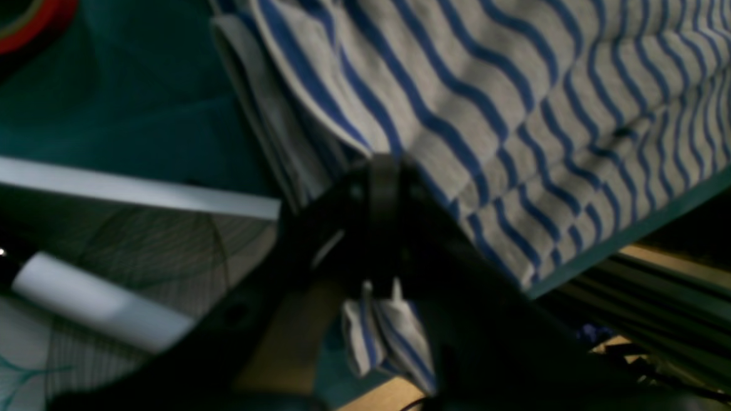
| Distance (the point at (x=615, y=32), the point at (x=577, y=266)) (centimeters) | 15.1 |
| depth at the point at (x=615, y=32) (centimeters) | 18.4 |
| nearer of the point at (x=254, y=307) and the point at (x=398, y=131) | point at (x=254, y=307) |
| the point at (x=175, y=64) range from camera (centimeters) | 13.5 |
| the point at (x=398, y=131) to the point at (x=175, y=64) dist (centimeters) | 9.3 |
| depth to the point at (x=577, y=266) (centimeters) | 23.5 |
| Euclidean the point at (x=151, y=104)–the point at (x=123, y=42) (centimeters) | 2.3 |
